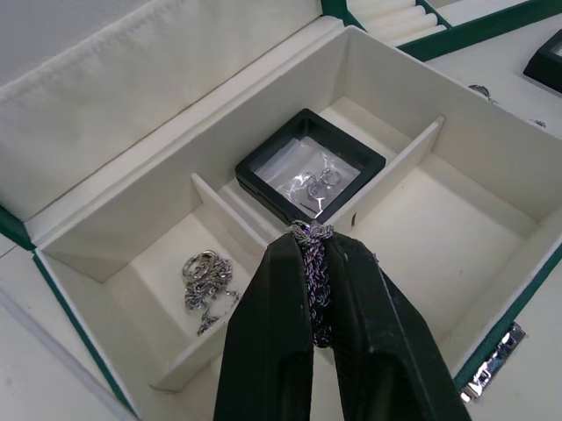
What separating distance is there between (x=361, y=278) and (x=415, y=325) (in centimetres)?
1.3

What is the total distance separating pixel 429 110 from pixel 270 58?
0.104 metres

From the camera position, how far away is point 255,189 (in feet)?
0.719

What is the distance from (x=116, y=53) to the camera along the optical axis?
0.161m

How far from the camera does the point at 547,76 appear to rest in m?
0.258

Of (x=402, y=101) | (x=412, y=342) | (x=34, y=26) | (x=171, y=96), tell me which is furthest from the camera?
(x=402, y=101)

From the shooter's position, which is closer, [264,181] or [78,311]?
[78,311]

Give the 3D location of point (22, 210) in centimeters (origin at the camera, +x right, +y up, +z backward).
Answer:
(-12.4, -0.1, -16.4)

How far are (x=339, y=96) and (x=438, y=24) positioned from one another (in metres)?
0.107

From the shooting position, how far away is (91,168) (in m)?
0.177

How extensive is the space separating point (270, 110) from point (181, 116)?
55mm

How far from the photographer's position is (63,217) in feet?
0.572

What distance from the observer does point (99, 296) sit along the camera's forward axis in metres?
0.184

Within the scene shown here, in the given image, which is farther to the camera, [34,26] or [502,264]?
[502,264]

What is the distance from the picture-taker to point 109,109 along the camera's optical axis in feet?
0.557

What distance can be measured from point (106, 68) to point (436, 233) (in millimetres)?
202

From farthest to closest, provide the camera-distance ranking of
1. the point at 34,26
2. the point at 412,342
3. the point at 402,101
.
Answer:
1. the point at 402,101
2. the point at 34,26
3. the point at 412,342

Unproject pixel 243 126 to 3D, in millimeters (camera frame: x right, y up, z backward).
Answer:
(-23, 50, -211)

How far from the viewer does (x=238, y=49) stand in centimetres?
20.0

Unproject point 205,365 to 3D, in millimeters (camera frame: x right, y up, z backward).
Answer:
(-40, -83, -182)

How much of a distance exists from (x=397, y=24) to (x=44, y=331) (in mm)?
339

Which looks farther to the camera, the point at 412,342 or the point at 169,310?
the point at 169,310

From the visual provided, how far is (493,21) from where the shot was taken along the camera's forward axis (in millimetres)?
280
